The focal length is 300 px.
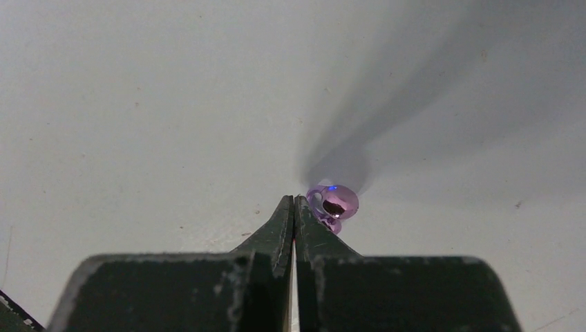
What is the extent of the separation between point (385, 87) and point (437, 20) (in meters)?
0.032

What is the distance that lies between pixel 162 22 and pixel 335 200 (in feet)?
0.399

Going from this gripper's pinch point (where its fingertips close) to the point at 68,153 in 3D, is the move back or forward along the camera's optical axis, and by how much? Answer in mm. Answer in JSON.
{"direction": "forward", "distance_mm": 32}

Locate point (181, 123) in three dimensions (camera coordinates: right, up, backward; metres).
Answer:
(-0.061, 0.023, -0.159)

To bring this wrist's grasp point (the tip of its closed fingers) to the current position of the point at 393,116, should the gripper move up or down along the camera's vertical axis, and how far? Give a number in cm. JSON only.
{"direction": "up", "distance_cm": 4.0}

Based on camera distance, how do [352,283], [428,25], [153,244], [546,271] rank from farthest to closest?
[153,244]
[546,271]
[428,25]
[352,283]

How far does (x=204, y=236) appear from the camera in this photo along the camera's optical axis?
182 millimetres

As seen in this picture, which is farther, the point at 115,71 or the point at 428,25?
the point at 115,71

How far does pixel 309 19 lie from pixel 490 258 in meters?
0.146

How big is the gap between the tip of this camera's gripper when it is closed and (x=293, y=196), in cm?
1.1

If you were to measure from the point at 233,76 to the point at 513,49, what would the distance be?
0.121 m

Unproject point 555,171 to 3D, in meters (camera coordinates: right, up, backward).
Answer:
(0.115, -0.002, -0.130)

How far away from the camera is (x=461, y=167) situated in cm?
13.8

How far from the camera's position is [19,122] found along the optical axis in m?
0.181

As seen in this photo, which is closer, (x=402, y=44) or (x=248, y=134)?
(x=402, y=44)

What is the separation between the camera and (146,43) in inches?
5.83

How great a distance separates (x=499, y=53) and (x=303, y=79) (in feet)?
0.268

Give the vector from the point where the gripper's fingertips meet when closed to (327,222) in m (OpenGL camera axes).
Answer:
(0.017, -0.011, -0.005)

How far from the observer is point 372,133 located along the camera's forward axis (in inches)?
5.53

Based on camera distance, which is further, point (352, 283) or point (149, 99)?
point (149, 99)

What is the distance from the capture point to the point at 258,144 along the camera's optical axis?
15.4 centimetres

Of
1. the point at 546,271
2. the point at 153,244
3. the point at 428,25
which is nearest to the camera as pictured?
the point at 428,25

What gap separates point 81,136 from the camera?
175mm

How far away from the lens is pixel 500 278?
15.3cm

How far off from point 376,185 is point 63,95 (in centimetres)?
18.1

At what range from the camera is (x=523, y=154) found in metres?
0.131

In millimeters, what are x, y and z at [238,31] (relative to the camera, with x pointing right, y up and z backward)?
(-26, 63, -137)
